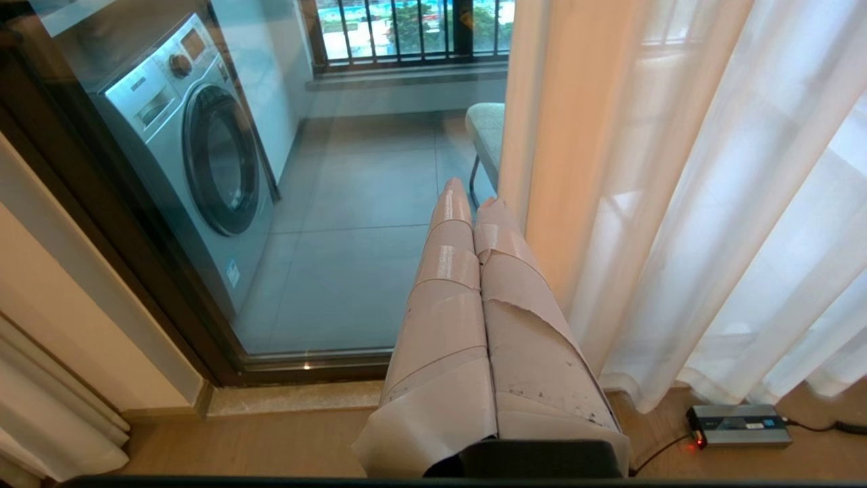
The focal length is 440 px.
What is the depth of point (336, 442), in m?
1.215
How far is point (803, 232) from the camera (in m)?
0.804
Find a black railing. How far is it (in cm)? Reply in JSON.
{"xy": [407, 30], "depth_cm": 65.9}
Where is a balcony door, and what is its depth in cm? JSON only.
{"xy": [352, 224], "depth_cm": 94.4}
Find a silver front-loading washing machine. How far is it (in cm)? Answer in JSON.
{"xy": [196, 149], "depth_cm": 81.2}
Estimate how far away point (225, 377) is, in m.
1.291
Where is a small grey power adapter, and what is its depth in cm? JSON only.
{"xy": [738, 426], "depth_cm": 116.4}
